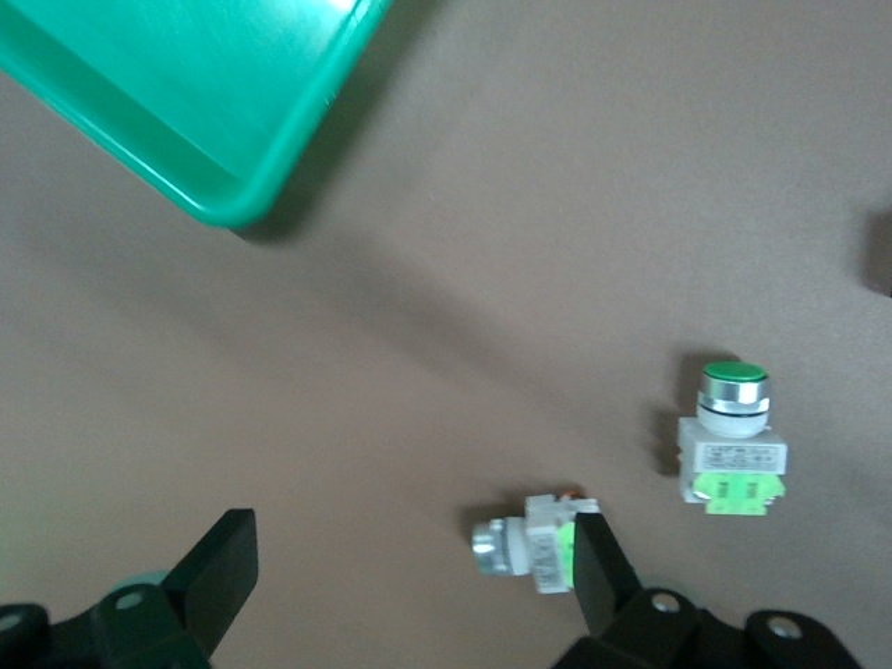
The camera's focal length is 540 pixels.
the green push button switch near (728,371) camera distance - 23.1 centimeters
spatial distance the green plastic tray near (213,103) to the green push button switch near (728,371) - 26.3 centimeters
